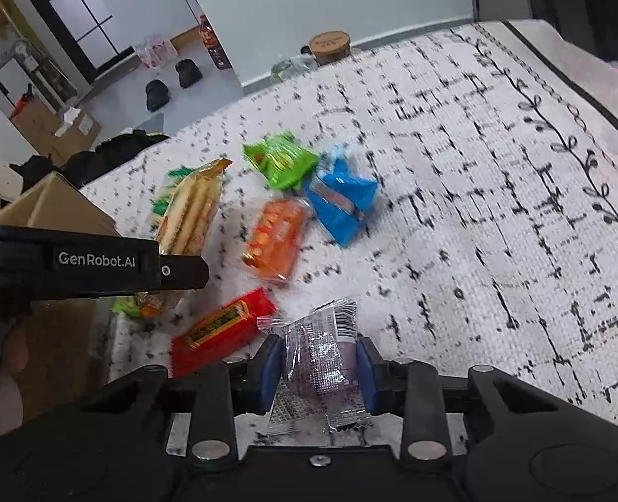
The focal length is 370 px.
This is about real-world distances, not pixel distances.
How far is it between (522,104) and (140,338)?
319mm

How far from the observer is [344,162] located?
21.9cm

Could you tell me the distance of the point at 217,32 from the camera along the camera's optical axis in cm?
108.9

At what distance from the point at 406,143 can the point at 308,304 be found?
0.417ft

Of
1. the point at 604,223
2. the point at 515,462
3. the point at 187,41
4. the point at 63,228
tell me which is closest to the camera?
the point at 515,462

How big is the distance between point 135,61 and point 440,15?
7.480ft

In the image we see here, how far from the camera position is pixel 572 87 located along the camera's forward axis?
0.211m

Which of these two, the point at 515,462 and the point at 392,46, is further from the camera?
the point at 392,46

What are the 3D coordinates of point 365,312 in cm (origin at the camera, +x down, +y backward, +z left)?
(3.2, -19.2, -3.0)

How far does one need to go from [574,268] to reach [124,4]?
2653 millimetres

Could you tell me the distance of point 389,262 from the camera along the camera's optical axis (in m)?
0.199

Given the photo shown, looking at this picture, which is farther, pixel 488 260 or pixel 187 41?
pixel 187 41

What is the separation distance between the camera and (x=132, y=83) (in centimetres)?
205.7

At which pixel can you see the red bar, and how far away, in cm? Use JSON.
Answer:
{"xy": [223, 330], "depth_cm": 19.7}

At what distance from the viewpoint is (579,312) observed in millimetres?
141

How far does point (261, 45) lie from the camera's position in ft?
3.790

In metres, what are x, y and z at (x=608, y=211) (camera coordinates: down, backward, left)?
(-0.022, -0.152, -0.164)

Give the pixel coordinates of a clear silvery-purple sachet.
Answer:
[321, 354]

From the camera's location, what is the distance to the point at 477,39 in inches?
10.76

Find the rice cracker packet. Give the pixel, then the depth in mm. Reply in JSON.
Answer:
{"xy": [191, 216], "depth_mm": 186}
